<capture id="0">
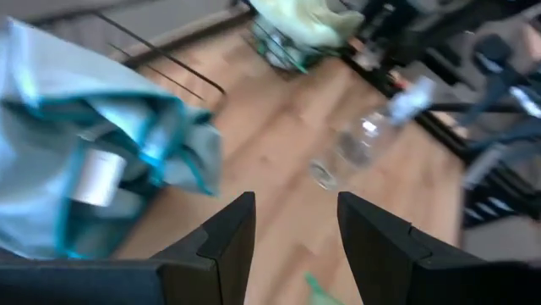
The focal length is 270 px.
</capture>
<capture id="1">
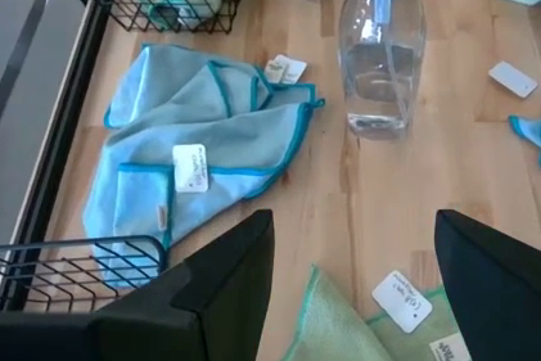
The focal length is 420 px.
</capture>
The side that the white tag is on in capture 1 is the right.
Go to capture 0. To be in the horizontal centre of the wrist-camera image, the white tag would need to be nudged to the right.
